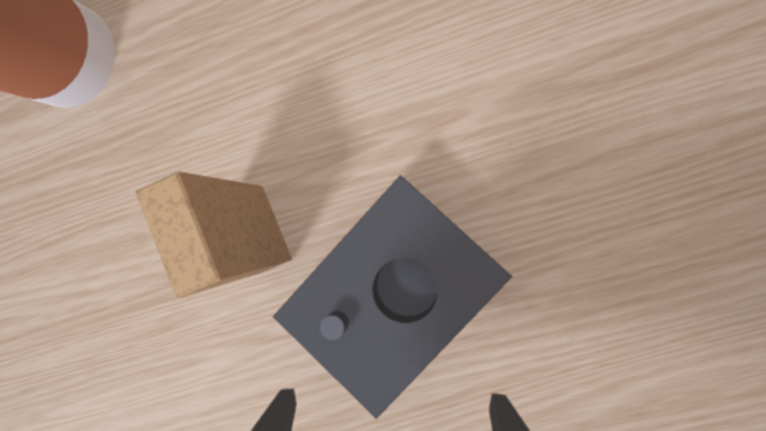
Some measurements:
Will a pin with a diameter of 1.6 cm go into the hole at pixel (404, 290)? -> Yes.
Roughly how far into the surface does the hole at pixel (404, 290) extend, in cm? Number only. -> 1.2
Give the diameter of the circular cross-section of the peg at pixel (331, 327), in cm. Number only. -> 0.8
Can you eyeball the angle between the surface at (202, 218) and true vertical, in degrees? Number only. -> 1
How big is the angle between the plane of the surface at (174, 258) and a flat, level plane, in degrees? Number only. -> 0
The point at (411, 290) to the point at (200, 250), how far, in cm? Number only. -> 7.8
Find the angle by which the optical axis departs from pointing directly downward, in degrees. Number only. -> 8
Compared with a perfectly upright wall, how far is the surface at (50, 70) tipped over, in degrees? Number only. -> 0
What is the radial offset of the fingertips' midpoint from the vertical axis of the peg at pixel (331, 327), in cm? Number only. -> 2.6
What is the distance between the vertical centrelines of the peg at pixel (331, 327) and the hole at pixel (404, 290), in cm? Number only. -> 2.7
